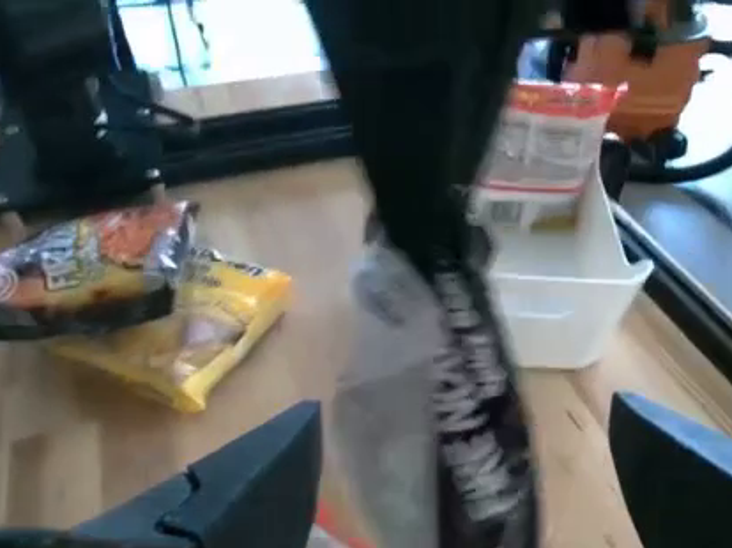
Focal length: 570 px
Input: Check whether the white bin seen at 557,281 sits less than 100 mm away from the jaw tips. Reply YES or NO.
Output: NO.
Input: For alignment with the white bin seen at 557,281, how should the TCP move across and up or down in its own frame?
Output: 64 mm right, then 33 mm down.
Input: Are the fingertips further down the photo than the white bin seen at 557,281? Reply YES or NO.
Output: YES.
